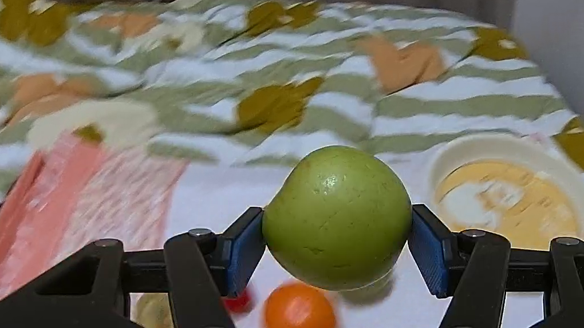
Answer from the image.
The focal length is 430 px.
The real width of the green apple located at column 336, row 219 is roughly 1.8in.
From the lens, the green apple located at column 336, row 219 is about 4.9in away.
